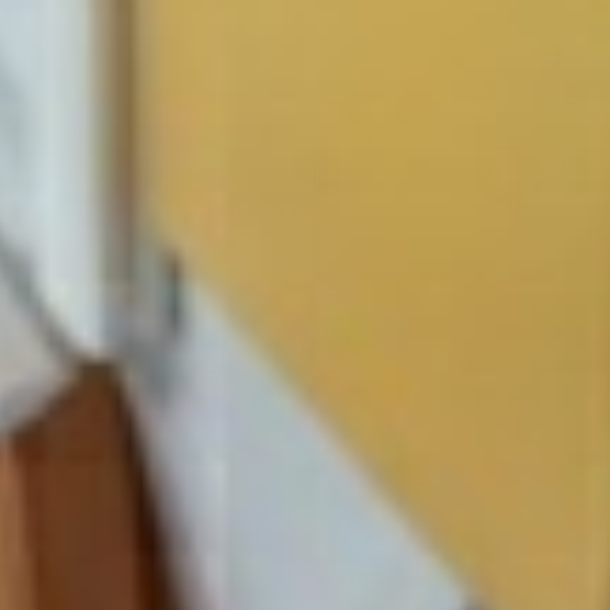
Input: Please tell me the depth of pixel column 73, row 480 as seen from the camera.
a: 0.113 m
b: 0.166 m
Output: b: 0.166 m
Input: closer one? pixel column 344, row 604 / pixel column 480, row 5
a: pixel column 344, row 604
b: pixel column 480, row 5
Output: b: pixel column 480, row 5
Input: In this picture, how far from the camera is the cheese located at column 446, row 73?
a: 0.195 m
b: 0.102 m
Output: b: 0.102 m
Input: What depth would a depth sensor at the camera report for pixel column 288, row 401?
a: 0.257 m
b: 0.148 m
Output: b: 0.148 m
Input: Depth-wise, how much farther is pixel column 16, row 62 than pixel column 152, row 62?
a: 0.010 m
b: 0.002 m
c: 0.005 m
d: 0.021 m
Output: d: 0.021 m
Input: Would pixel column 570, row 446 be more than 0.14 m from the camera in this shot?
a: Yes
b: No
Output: b: No
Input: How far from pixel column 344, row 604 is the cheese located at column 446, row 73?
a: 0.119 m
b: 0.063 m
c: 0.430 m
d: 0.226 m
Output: b: 0.063 m
